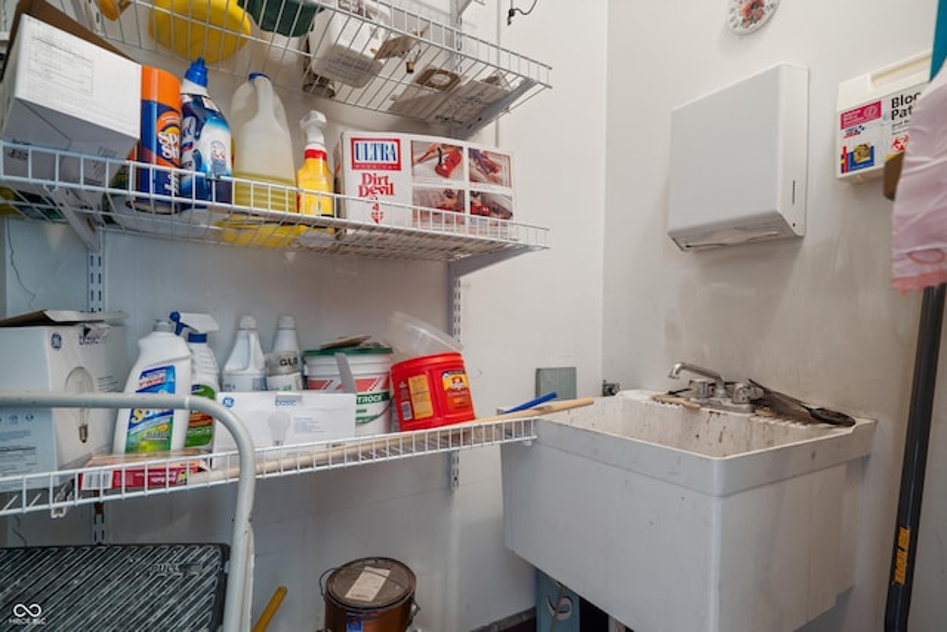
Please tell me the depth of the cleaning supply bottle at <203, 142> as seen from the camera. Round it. roughly 39 in
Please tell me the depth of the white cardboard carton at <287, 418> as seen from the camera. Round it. roughly 41 in
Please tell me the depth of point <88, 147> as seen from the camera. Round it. roughly 32 in
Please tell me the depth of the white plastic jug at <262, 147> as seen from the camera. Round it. roughly 43 in
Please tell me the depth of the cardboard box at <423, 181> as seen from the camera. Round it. roughly 47 in
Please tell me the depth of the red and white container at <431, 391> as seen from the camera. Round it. roughly 46 in
